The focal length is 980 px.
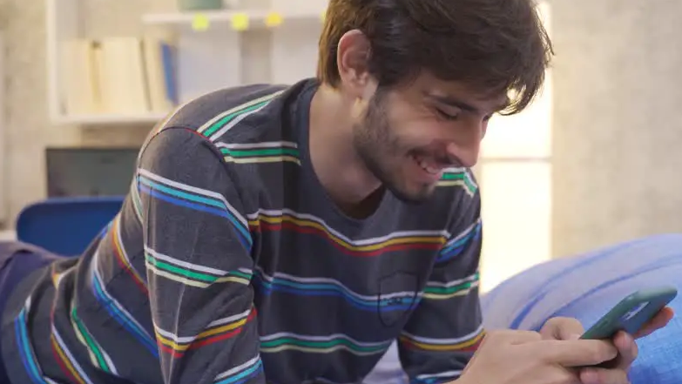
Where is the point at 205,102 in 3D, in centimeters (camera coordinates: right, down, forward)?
(-15, -10, 113)

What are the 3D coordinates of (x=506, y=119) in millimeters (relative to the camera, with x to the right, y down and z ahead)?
(564, -246, 3331)

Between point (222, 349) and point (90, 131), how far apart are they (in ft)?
10.6

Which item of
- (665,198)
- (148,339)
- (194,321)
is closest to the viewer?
(194,321)

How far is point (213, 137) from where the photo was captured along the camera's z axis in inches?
42.2

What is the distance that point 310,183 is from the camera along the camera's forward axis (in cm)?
115

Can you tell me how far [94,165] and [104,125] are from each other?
1.47 feet

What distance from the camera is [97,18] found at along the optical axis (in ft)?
13.6

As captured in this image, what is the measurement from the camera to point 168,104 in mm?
3855

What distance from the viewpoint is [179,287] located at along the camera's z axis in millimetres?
1009

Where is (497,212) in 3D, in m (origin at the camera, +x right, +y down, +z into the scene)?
(0.54, 0.07, 3.38)

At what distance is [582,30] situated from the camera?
12.4 feet

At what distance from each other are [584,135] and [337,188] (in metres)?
2.77

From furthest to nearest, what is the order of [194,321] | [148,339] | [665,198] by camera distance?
1. [665,198]
2. [148,339]
3. [194,321]

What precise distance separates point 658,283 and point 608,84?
107 inches

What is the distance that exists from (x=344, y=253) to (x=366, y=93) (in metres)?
0.20

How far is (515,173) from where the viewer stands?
11.1ft

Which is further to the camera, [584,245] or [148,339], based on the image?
[584,245]

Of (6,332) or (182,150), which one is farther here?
(6,332)

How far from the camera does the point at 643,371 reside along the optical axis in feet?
3.39

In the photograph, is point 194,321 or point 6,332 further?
point 6,332

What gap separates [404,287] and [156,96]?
2.77 meters

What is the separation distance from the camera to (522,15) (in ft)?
3.52
